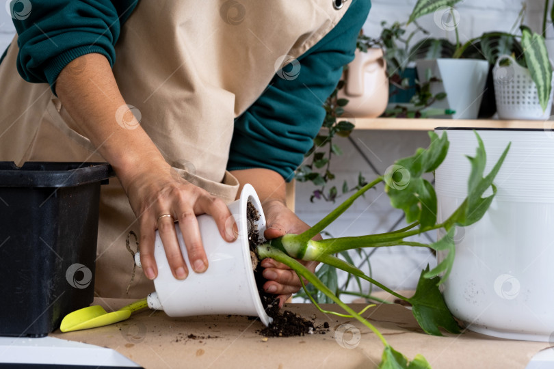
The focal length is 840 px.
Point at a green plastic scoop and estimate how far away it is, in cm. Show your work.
Location: (98, 316)
Edge pixels: (60, 325), (148, 305)
Span in the image = sqrt((148 - 60)^2 + (325 - 305)^2) = 90 px
Real span ≈ 11.5 cm
Distance from the camera = focal length * real span / span in the image = 840 * 11.5 / 90 = 107.3 cm
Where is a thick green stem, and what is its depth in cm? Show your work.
Location: (315, 283)
Edge pixels: (262, 244), (388, 343)
Span in the image = sqrt((388 - 262)^2 + (343 - 244)^2) = 160 px
Real span ≈ 20.9 cm
Distance from the camera = focal length * real span / span in the image = 840 * 20.9 / 160 = 109.7 cm
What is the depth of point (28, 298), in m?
1.022
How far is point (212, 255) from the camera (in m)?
1.035
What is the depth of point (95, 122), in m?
1.213
